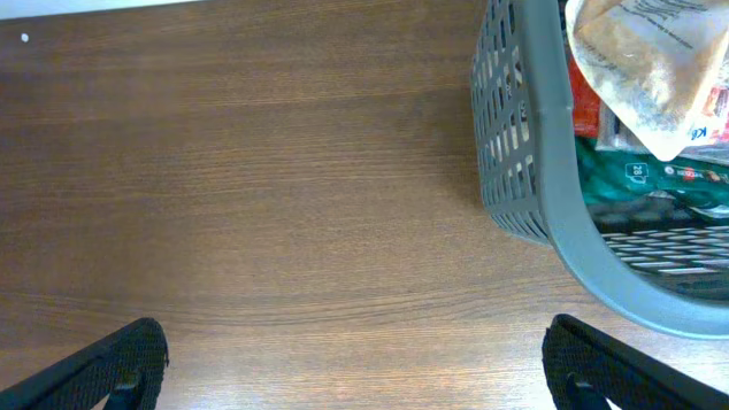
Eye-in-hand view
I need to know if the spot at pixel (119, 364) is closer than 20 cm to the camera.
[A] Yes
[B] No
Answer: A
